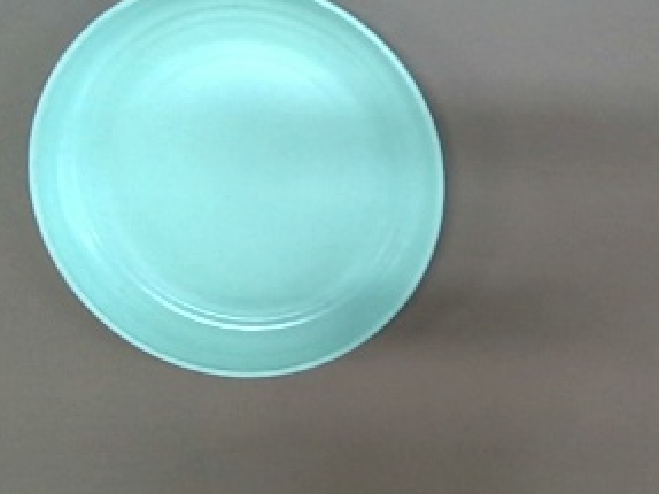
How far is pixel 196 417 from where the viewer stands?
505 millimetres

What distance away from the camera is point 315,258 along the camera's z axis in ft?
1.531

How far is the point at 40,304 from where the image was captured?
495 mm

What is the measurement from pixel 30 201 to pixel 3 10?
0.095m

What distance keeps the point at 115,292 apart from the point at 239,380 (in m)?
0.081

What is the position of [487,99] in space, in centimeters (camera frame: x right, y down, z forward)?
(7.9, -7.3, 43.7)

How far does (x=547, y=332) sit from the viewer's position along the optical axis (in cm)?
46.8

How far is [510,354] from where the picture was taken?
474mm

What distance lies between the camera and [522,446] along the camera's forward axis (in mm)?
488

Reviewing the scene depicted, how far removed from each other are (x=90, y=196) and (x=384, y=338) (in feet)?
0.546

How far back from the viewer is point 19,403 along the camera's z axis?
513 mm

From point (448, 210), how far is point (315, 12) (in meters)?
0.118

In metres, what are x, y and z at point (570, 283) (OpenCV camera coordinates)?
(0.128, 0.019, 0.459)

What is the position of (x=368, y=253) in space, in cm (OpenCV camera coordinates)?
(2.1, 0.4, 45.9)

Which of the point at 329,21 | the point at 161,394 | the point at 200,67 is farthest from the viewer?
the point at 161,394

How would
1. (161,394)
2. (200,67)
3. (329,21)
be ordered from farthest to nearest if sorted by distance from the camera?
(161,394) > (200,67) > (329,21)

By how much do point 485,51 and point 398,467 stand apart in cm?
23.4

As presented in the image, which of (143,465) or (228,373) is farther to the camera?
(143,465)

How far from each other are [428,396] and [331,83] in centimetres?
17.7

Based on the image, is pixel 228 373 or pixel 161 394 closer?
pixel 228 373

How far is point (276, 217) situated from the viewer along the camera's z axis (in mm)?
463

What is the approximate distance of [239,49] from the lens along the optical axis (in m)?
0.440

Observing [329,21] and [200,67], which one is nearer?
[329,21]
